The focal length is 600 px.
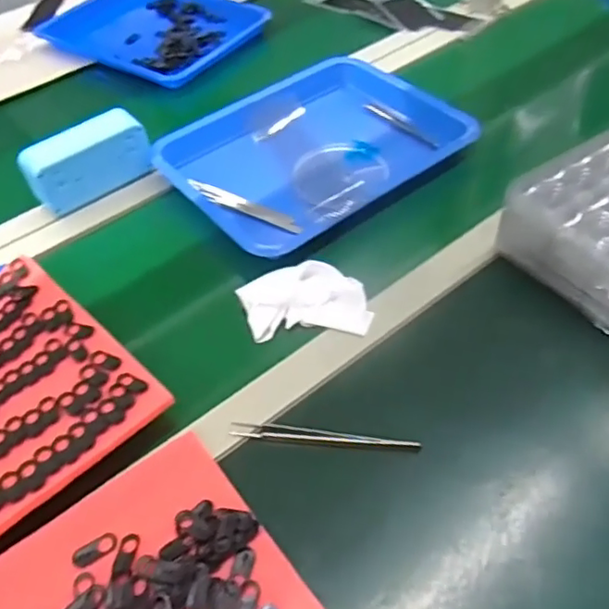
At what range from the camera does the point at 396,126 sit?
75.9 cm

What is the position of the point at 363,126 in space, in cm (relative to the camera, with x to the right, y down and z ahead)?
(7.5, -22.8, 76.4)

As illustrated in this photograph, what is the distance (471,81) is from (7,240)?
798 millimetres

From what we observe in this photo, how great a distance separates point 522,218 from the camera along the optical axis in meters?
0.548

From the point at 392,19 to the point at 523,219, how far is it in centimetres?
57.5

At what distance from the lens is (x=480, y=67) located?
1029 millimetres

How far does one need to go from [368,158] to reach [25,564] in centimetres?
54.6

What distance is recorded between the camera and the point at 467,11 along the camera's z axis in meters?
0.978

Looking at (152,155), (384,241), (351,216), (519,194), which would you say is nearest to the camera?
(519,194)

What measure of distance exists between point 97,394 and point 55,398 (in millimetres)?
37

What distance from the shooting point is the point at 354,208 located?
2.136ft

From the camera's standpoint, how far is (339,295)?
57.7cm

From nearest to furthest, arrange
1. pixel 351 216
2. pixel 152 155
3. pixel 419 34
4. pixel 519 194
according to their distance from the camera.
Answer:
pixel 519 194 < pixel 351 216 < pixel 152 155 < pixel 419 34

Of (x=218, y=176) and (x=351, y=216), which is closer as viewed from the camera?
(x=351, y=216)

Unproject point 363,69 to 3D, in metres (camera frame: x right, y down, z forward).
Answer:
(0.082, -0.328, 0.835)

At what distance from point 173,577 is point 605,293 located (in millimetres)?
410

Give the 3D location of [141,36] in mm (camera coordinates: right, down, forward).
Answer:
(-277, -455, 1015)

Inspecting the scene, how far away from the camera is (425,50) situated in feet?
3.003

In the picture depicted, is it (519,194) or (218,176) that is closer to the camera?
(519,194)

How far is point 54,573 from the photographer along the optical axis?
0.419m

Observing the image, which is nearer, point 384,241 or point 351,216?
point 351,216

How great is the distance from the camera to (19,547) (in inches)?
17.08

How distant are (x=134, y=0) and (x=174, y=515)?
0.972 meters
